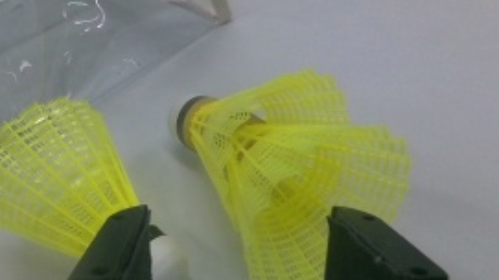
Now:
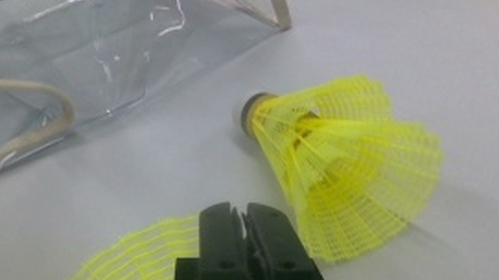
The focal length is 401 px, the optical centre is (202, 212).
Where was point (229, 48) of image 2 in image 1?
[163, 47]
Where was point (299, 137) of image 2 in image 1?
[241, 149]
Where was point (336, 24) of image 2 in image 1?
[278, 14]
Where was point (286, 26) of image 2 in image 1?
[226, 19]
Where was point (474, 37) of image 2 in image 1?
[425, 21]
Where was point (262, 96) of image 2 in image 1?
[199, 100]
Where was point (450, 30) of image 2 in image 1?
[399, 14]
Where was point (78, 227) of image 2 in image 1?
out of view
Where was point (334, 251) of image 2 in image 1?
out of view
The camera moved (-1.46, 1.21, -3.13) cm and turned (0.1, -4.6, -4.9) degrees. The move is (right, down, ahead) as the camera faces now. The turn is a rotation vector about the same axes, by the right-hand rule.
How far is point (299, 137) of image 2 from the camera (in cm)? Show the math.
Same point in image 1: (241, 149)
Lens distortion: small
Without the rotation = (241, 149) rotated by (-0.1, 4.6, 4.9) degrees = (279, 154)
Shift in x = 279 - 299 = -20 px
Pixels from centre = 279 - 202 = 77 px
Depth = (focal length · move right - pixels from centre · move ahead) / shift = (401 · (-1.46) - 77 · (-3.13)) / (-20) = (-585.46 - (-241.01)) / (-20) = -344.45 / (-20) = 17.2 cm
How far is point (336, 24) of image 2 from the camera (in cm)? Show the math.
Same point in image 1: (278, 14)
Lens distortion: small
Without the rotation = (278, 14) rotated by (-0.1, 4.6, 4.9) degrees = (329, 20)
Shift in x = 329 - 336 = -7 px, too small to triangulate
Depth by eye ≈ 29.5 cm
